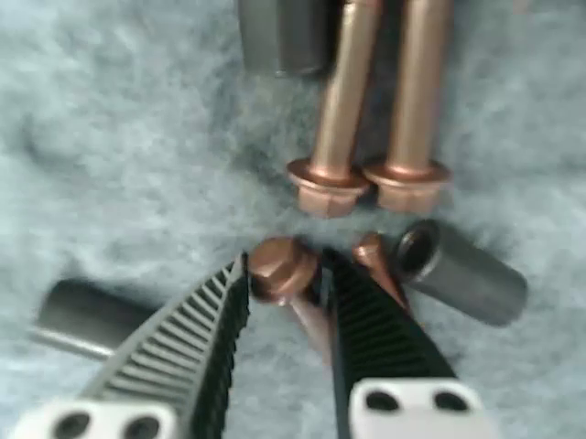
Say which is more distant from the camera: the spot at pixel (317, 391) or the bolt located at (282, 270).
the spot at pixel (317, 391)

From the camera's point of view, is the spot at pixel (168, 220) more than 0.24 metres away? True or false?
false

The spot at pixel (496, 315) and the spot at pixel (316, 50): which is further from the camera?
the spot at pixel (496, 315)

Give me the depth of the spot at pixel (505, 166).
0.105 metres

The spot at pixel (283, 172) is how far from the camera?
0.105 metres

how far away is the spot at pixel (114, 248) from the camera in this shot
0.117 metres

